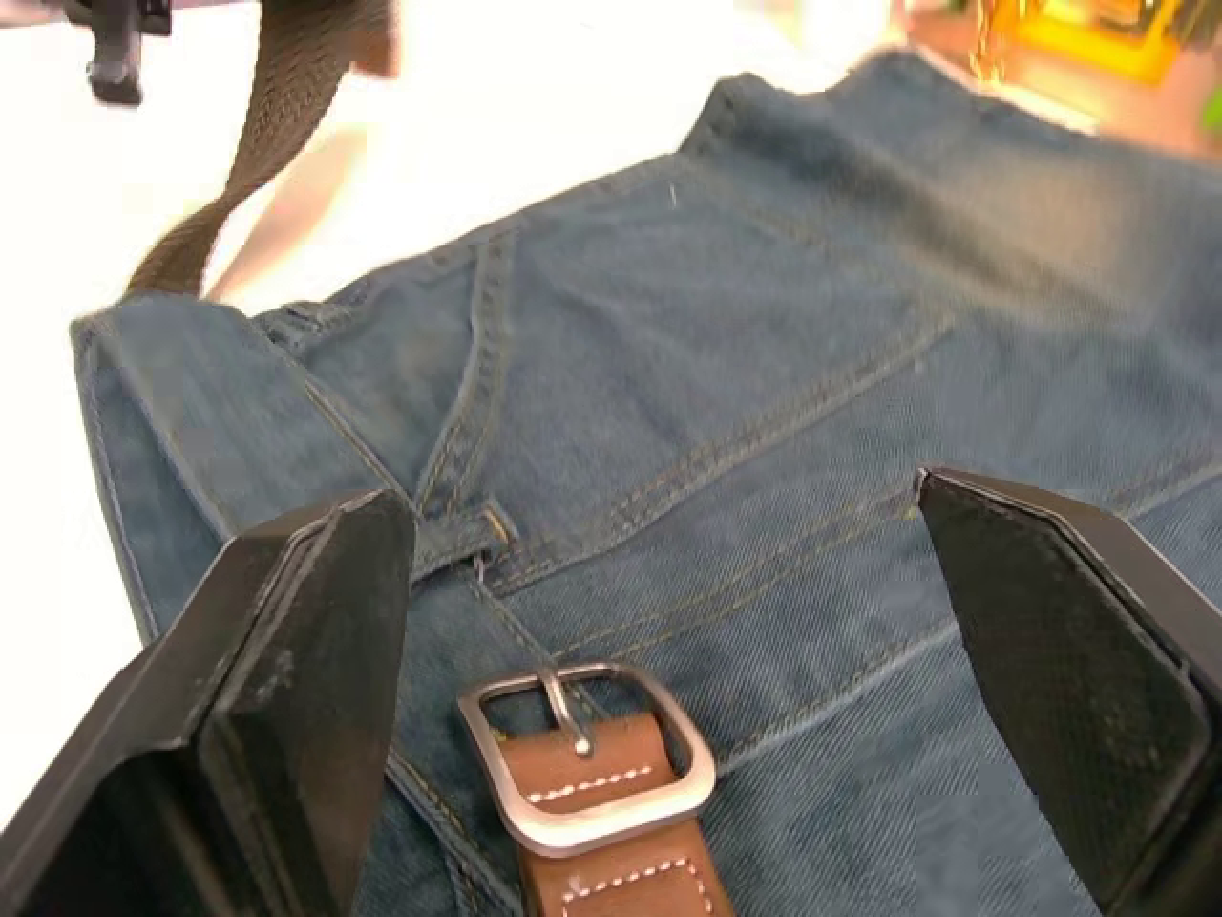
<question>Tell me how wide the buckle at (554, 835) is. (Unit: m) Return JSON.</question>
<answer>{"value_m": 0.038}</answer>
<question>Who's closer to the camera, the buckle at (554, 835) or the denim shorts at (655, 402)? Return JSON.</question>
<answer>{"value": "buckle"}</answer>
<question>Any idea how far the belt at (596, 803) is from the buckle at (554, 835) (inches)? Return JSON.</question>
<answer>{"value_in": 0.4}</answer>
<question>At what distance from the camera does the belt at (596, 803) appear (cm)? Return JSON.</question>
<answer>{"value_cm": 12.9}</answer>
